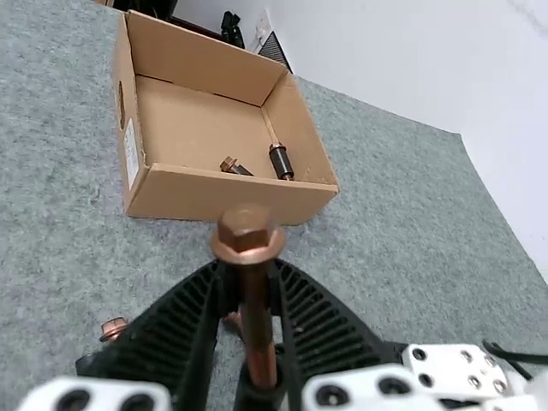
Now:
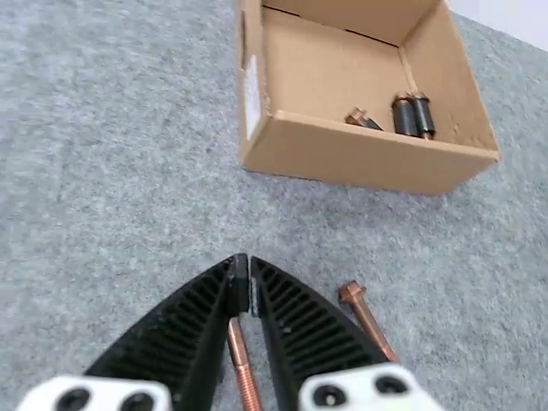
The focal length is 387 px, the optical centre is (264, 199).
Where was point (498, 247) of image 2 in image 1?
[352, 262]
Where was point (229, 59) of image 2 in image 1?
[109, 120]
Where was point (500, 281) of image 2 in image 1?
[355, 288]
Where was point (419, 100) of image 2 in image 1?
[278, 149]
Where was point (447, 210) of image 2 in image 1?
[309, 235]
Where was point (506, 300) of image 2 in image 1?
[361, 302]
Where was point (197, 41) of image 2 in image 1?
[77, 105]
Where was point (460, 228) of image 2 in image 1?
[321, 249]
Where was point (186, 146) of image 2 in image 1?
[70, 200]
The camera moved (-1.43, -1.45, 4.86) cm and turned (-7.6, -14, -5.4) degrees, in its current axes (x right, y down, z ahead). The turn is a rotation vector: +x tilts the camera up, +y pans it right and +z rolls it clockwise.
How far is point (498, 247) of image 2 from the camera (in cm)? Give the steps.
Match in image 1: (352, 262)
Lens distortion: small
Corrected for the turn = (352, 262) rotated by (7.6, 14, 5.4) degrees = (453, 226)
Shift in x = 453 - 498 = -45 px
Pixels from centre = 453 - 264 = 189 px
Depth = (focal length * move right - pixels from centre * move ahead) / shift = (387 * (-1.43) - 189 * 4.86) / (-45) = (-553.41 - 918.54) / (-45) = -1471.95 / (-45) = 32.7 cm
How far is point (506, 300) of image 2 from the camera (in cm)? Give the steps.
Match in image 1: (361, 302)
Lens distortion: small
Corrected for the turn = (361, 302) rotated by (7.6, 14, 5.4) degrees = (457, 269)
Shift in x = 457 - 506 = -49 px
Pixels from centre = 457 - 264 = 193 px
Depth = (focal length * move right - pixels from centre * move ahead) / shift = (387 * (-1.43) - 193 * 4.86) / (-49) = (-553.41 - 937.98) / (-49) = -1491.39 / (-49) = 30.4 cm
